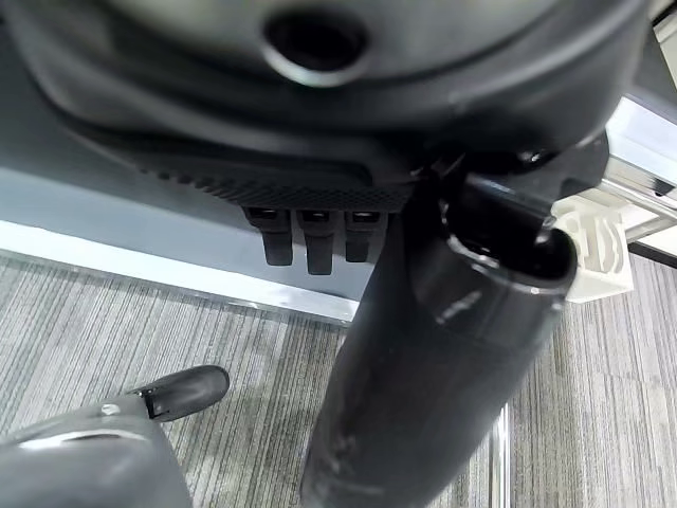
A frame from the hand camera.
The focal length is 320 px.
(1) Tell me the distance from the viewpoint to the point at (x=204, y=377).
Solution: about 492 millimeters
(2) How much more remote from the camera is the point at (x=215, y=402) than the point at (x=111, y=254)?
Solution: about 86 millimeters
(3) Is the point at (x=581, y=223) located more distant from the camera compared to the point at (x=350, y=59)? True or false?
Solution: true
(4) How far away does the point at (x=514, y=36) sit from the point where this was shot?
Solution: about 41 millimeters
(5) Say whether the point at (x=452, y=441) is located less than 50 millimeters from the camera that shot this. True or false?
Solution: false
